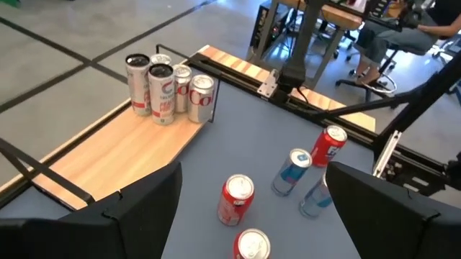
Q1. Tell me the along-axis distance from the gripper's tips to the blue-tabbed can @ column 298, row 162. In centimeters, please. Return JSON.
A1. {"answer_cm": 36.3}

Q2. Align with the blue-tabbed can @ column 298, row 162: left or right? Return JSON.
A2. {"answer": "right"}

